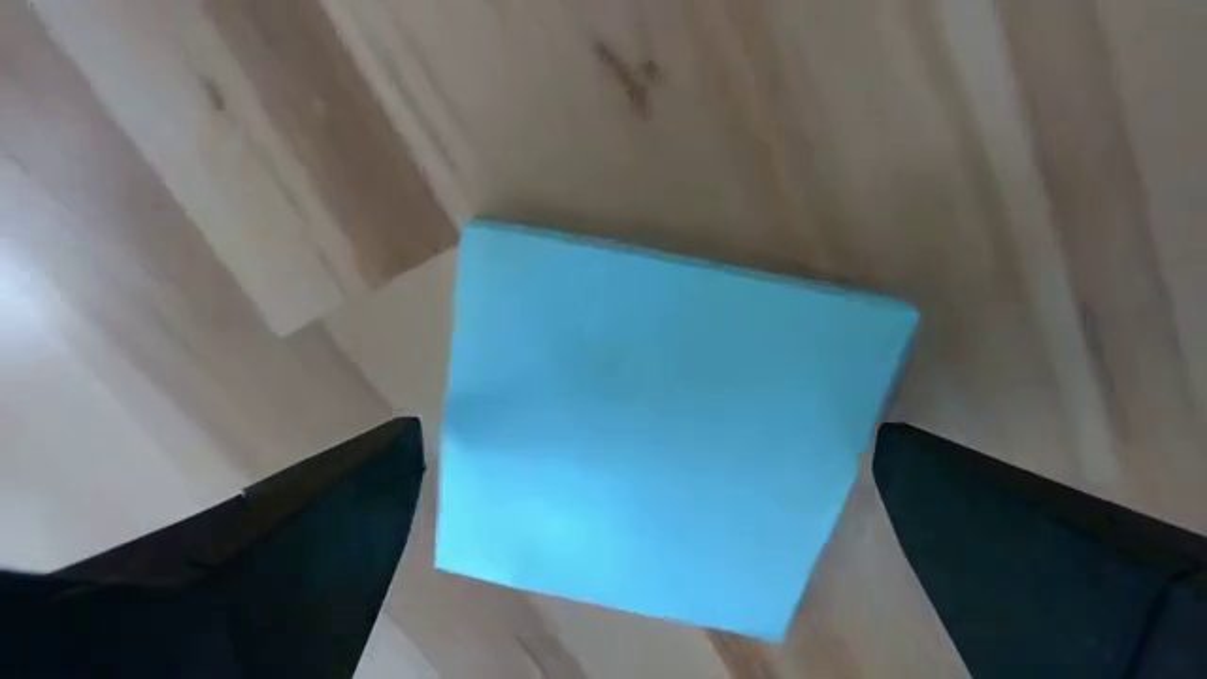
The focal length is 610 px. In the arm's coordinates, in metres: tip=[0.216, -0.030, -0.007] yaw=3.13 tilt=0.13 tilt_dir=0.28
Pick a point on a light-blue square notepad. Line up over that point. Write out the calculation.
Light-blue square notepad: at (668, 380)
Where the gripper would land: (665, 442)
Gap right in the picture ≈ 0.000 m
Gap up in the picture ≈ 0.013 m
Picture right, in the arm's axes = (cos(yaw), sin(yaw)) = (cos(3.13), sin(3.13)) = (-1.000, 0.012)
Picture up, in the arm's axes = (-sin(yaw), cos(yaw)) = (-0.012, -1.000)
Move = gap right × picture right + gap up × picture up = 0.000 × (-1.000, 0.012) + 0.013 × (-0.012, -1.000) = (0.000, -0.013) m
New position = tip + move = (0.216, -0.030) + (0.000, -0.013) = (0.216, -0.043) m
Length of the move = √(0.000² + (-0.013)²) = 0.013 m
Lined up already (within 0.02 m)? 0.013 < 0.02, so yes
